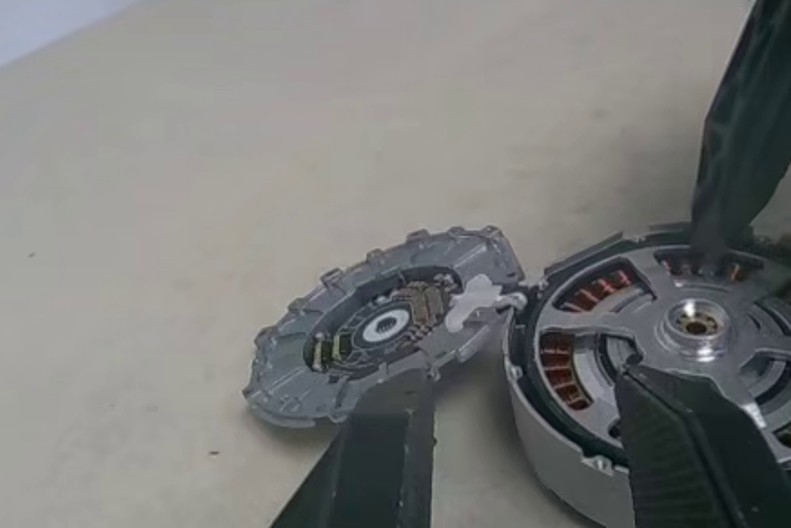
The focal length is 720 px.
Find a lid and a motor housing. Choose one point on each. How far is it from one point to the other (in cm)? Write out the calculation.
Lid: at (381, 334), depth ≈ 21.9 cm
Motor housing: at (706, 365), depth ≈ 17.3 cm
Gap across the image ≈ 8.3 cm
Depth gap = 21.9 − 17.3 = 4.6 cm
Total distance = √(gap across the image² + depth gap²) = √(8.3² + 4.6²) = 9.5 cm
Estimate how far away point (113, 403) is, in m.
0.236
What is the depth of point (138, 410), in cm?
23.1
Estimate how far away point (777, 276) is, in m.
0.190
